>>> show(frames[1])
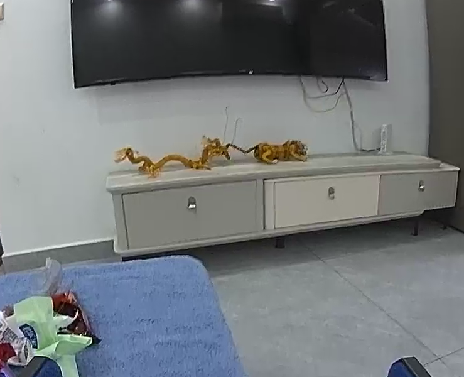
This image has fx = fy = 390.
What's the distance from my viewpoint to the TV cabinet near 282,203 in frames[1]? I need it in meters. 1.68 m
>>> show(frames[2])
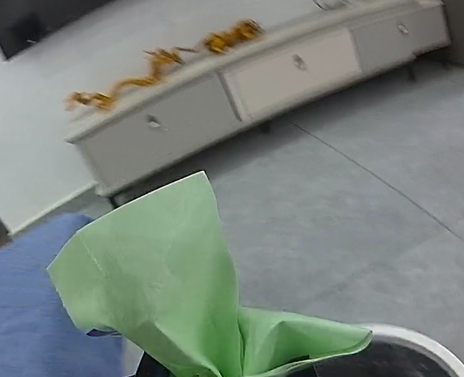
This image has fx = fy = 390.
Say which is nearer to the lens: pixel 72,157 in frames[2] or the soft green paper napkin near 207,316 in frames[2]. the soft green paper napkin near 207,316 in frames[2]
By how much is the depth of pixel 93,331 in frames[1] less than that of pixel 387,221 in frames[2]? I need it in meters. 0.58 m
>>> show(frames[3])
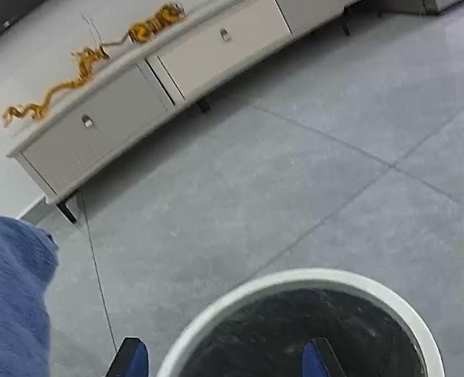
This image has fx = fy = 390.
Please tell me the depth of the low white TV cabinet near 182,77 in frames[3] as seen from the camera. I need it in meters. 1.50 m
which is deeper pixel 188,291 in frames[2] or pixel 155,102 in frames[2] pixel 155,102 in frames[2]
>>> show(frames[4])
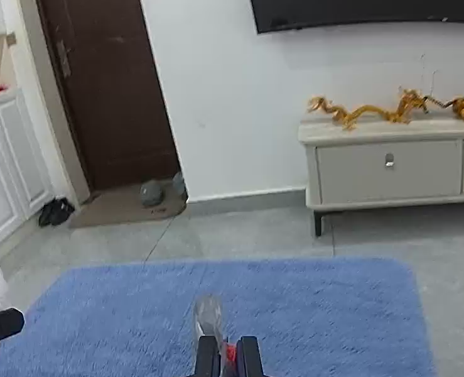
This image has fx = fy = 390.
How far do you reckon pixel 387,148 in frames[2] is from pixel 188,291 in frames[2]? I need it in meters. 1.34 m
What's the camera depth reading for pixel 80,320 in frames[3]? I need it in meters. 0.99 m
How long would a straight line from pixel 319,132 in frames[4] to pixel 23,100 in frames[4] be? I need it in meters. 1.94 m
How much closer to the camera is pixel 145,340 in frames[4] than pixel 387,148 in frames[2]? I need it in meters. 0.85 m
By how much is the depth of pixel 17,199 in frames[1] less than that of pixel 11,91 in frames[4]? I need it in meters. 0.53 m
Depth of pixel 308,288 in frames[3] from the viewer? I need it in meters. 0.35 m
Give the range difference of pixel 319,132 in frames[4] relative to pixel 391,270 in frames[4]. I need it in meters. 0.99 m
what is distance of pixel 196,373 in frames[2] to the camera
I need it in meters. 0.09 m
